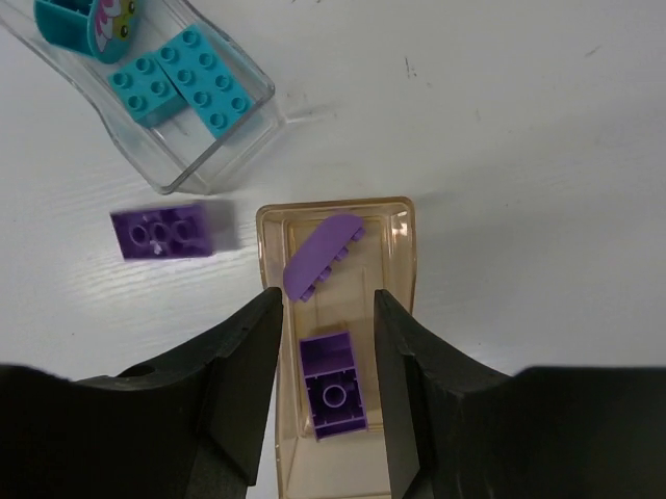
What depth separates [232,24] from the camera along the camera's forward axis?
26.2 centimetres

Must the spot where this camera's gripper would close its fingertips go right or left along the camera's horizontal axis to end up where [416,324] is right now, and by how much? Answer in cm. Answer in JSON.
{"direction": "right", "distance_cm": 2.5}

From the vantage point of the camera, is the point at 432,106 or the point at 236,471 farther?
the point at 432,106

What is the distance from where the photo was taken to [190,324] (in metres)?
0.272

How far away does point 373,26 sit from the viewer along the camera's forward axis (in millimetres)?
264

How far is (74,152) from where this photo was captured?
265 mm

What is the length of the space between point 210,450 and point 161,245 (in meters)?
0.207

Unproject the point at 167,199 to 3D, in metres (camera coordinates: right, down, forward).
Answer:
(-0.115, -0.031, 0.267)

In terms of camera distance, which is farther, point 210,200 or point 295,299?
point 210,200

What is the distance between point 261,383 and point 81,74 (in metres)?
0.257

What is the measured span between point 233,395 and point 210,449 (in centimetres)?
1.5

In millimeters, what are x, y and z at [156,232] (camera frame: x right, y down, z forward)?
(-116, -9, 253)

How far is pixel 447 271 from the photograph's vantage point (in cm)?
27.3

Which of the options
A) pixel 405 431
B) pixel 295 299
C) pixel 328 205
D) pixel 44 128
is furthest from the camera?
pixel 44 128

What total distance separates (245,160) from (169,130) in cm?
5.3

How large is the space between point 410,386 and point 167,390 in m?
0.039

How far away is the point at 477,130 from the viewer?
268 millimetres

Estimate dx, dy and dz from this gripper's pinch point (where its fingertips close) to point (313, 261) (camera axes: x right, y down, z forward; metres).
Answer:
(-0.011, -0.010, 0.087)

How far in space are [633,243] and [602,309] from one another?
0.049m

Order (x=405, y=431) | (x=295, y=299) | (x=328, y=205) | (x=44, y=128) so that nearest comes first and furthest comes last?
(x=405, y=431) < (x=328, y=205) < (x=295, y=299) < (x=44, y=128)

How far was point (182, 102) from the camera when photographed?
0.833 feet

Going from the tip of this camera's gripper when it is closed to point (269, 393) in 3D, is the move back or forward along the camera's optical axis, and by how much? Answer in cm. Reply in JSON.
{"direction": "back", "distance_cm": 2.2}

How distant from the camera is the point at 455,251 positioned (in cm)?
27.2

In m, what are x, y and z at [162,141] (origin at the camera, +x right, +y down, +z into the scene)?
(-0.117, -0.068, 0.265)

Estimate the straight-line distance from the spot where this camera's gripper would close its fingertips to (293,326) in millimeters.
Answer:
129

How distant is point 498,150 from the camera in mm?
269

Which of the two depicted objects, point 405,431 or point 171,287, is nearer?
point 405,431
